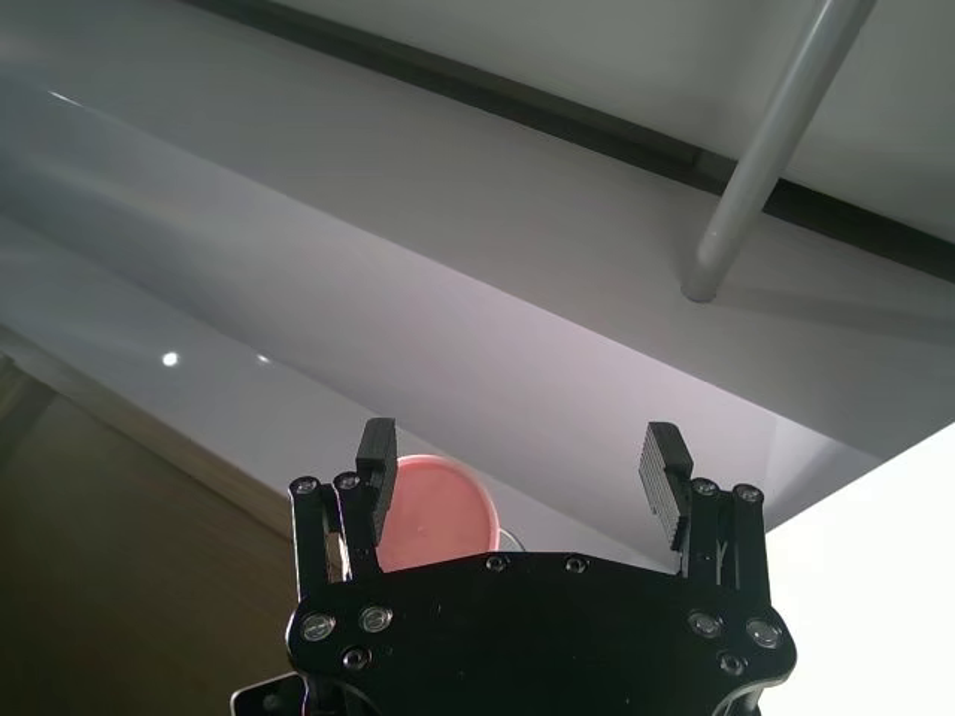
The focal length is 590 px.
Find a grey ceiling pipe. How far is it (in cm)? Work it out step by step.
Pixel: (761, 149)
Edge pixels: (754, 134), (791, 154)
Span in the image = sqrt((791 - 754)**2 + (154 - 134)**2) = 42 px
Physical span ~ 4.3 cm
Depth = focal length * physical span / span in the image = 590 * 4.3 / 42 = 60.4 cm
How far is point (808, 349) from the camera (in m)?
0.742
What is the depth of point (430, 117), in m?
0.979
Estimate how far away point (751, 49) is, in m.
0.742
